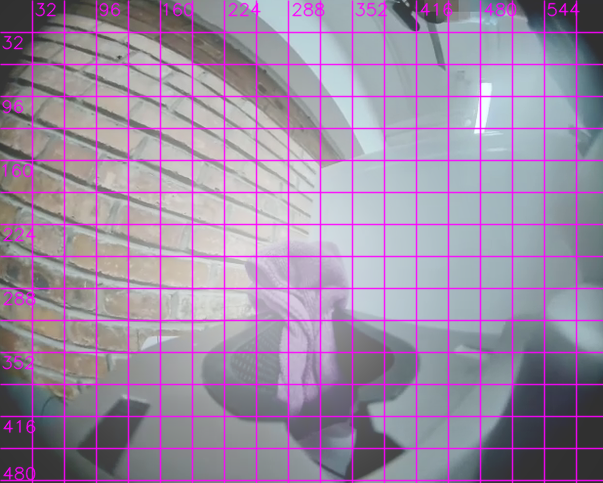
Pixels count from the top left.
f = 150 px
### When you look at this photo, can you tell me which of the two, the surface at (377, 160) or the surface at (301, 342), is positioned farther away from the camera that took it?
The more distant is the surface at (377, 160).

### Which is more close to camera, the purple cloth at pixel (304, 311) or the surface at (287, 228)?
The closer one is the purple cloth at pixel (304, 311).

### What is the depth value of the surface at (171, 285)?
The depth is 18.7 centimetres.

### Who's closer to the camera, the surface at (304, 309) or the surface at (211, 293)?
The surface at (304, 309), it seems.

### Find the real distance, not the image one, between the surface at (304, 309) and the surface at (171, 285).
It's about 23.1 centimetres.

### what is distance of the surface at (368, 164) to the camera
It's 12.6 centimetres away.

